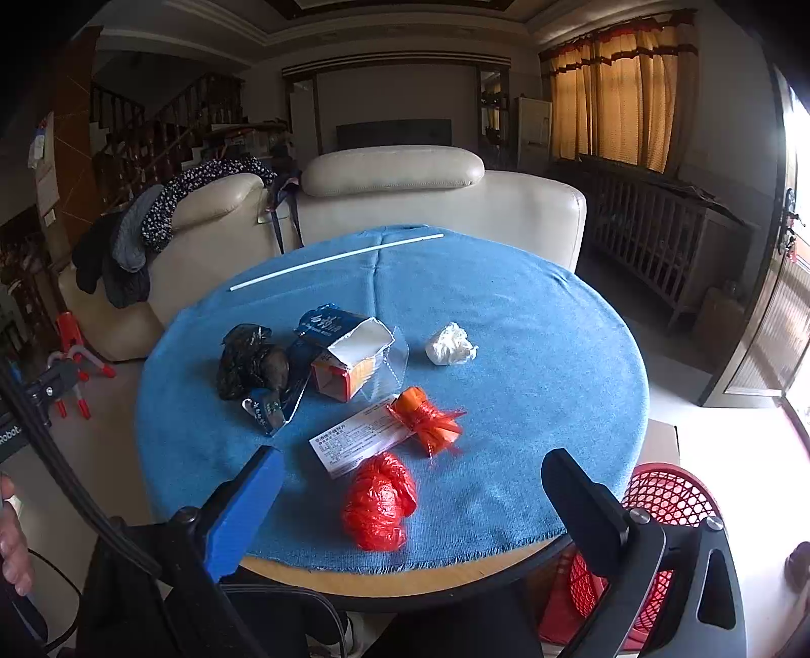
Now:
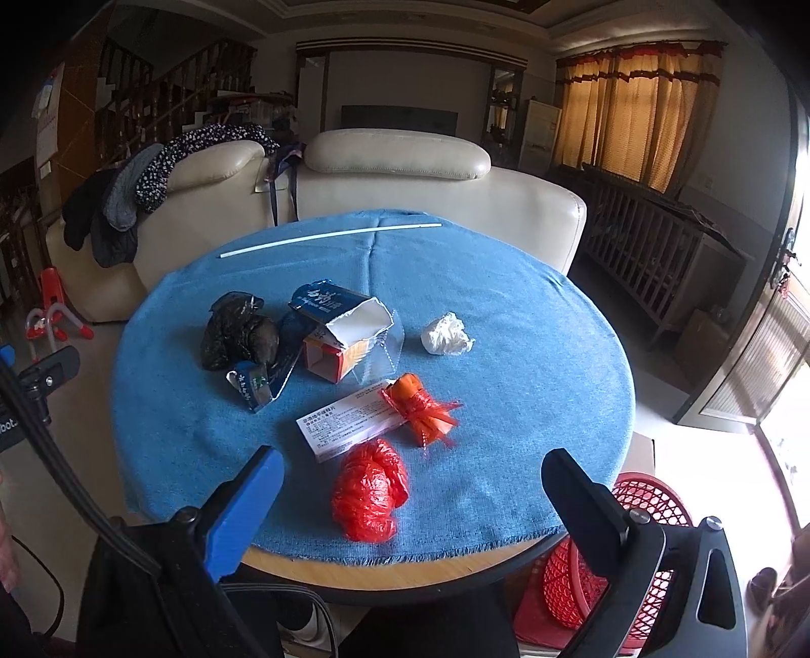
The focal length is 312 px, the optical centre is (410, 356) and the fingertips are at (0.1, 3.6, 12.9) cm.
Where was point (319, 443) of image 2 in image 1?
[331, 460]
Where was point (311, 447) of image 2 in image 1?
[324, 464]
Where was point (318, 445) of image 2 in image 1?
[330, 462]
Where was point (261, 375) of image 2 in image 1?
[274, 401]
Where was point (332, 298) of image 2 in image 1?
[333, 322]
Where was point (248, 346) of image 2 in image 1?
[260, 374]
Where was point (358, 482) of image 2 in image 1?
[365, 494]
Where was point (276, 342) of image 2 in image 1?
[286, 368]
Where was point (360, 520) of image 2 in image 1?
[368, 530]
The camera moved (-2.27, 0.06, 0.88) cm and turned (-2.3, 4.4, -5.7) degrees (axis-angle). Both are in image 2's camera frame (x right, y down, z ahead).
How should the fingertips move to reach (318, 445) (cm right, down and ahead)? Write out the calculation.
Match in image 1: (330, 462)
Lens distortion: small
With the camera's turn undone = (330, 462) rotated by (2.3, -4.4, 5.7) degrees = (295, 441)
Disparity in x = 295 - 318 = -23 px
Pixels from centre = 295 - 410 = -115 px
Depth = (focal length * move right - pixels from centre * move ahead) / disparity = (312 * (-2.27) - (-115) * 0.88) / (-23) = (-708.24 - (-101.2)) / (-23) = -607.04 / (-23) = 26.4 cm
Right of the camera: about -8.2 cm
Down from the camera: about 8.0 cm
From the fingertips = (right, down, depth) - fingertips = (-8.2, 8.0, 26.4) - (0.1, 3.6, 12.9) = (-8.3, 4.4, 13.5) cm
Would the fingertips close on that exact spot? no
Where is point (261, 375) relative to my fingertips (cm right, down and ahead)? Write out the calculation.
Match in image 1: (274, 401)
Lens distortion: small
With the camera's turn undone = (274, 401) rotated by (2.3, -4.4, 5.7) degrees = (242, 374)
Disparity in x = 242 - 261 = -19 px
Pixels from centre = 242 - 410 = -168 px
Depth = (focal length * move right - pixels from centre * move ahead) / disparity = (312 * (-2.27) - (-168) * 0.88) / (-19) = (-708.24 - (-147.84)) / (-19) = -560.4 / (-19) = 29.5 cm
Right of the camera: about -15.3 cm
Down from the camera: about 2.0 cm
From the fingertips = (right, down, depth) - fingertips = (-15.3, 2.0, 29.5) - (0.1, 3.6, 12.9) = (-15.4, -1.6, 16.6) cm
Would the fingertips close on that exact spot? no
